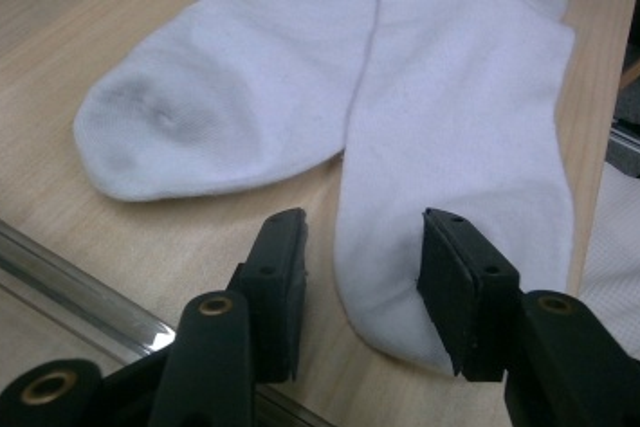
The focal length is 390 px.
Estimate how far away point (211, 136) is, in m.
0.12
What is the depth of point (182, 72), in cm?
12.1
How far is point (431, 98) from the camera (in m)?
0.13
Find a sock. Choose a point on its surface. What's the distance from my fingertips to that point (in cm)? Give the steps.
Where the fingertips would meet: pixel (360, 242), depth ~ 11.4 cm
Sock: pixel (210, 118), depth ~ 11.9 cm
Ahead = object depth - fingertip depth = 11.9 - 11.4 = 0.5 cm
Right of the fingertips ~ -4.5 cm
Down from the fingertips ~ -3.7 cm
Straight-line distance = sqrt(ahead**2 + right**2 + down**2) = sqrt(0.5**2 + (-4.5)**2 + (-3.7)**2) = 5.8 cm
